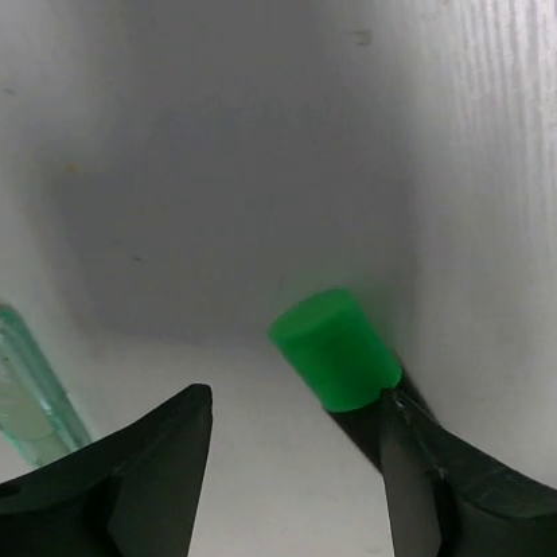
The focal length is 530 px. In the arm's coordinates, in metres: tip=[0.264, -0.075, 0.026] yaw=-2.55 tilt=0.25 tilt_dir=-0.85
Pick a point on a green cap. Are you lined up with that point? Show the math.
Green cap: at (324, 335)
Spot straight below the gripper: (292, 373)
Offset right in the picture ~ 0.009 m
Offset up in the picture ~ 0.015 m
Picture right, in the arm's axes = (cos(yaw), sin(yaw)) = (cos(-2.55), sin(-2.55)) = (-0.830, -0.558)
Picture up, in the arm's axes = (-sin(yaw), cos(yaw)) = (0.558, -0.830)
Move = offset right * picture right + offset up * picture up = 0.009 * (-0.830, -0.558) + 0.015 * (0.558, -0.830) = (0.001, -0.017) m
Goal = tip + move = (0.264, -0.075) + (0.001, -0.017) = (0.265, -0.092) m
Distance to move = sqrt(0.001**2 + (-0.017)**2) = 0.017 m
Lined up (within 0.02 m)? 0.017 < 0.02, so yes
